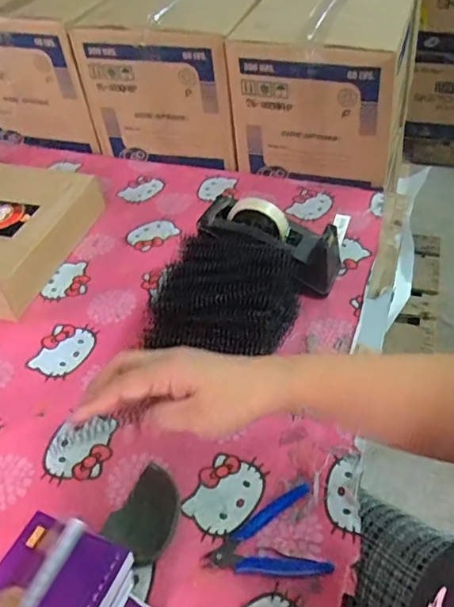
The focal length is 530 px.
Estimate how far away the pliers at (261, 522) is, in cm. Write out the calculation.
Edge pixels: (205, 563), (331, 563)
True size across the view ~ 12.4 cm
Size in the image = 331 - 205 = 126 px
Distance from the camera = focal length * true size / size in the image = 530 * 12.4 / 126 = 52.2 cm
